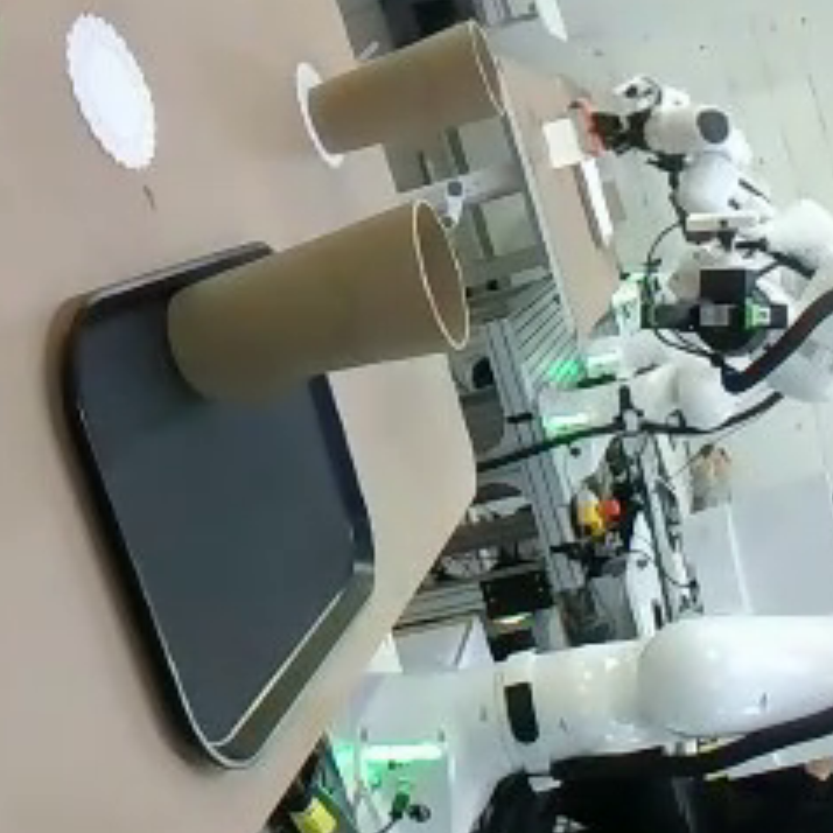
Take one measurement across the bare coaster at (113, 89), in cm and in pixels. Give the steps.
Actual size ≈ 10.1 cm
Opposite edges: (78, 15), (144, 170)
Size in pixels = sqrt((144 - 78)^2 + (170 - 15)^2) = 168 px
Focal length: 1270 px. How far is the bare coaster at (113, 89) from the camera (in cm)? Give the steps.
Distance from the camera = focal length * actual size / size in pixels = 1270 * 10.1 / 168 = 76.4 cm
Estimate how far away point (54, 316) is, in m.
0.613
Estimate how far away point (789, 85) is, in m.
4.533
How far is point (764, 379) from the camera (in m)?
1.234
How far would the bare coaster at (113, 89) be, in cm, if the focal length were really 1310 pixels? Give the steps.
Distance from the camera = focal length * actual size / size in pixels = 1310 * 10.1 / 168 = 78.8 cm
